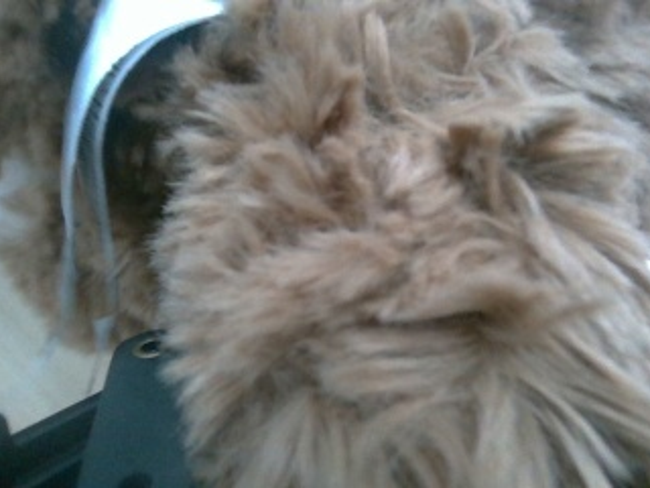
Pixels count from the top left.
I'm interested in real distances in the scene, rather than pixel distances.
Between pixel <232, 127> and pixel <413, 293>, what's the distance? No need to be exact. The estimated distance from pixel <413, 293> to pixel <232, 127> is 4 cm.
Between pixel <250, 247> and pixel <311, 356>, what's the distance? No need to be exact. The estimated distance from pixel <311, 356> to pixel <250, 247> is 2 cm.
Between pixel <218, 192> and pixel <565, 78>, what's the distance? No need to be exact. The estimated distance from pixel <565, 78> to pixel <218, 192> is 6 cm.
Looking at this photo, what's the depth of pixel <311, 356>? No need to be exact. In camera coordinates, pixel <311, 356> has a depth of 6 cm.
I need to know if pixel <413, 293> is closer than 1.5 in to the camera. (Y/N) N.
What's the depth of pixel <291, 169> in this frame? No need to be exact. Pixel <291, 169> has a depth from the camera of 7 cm.
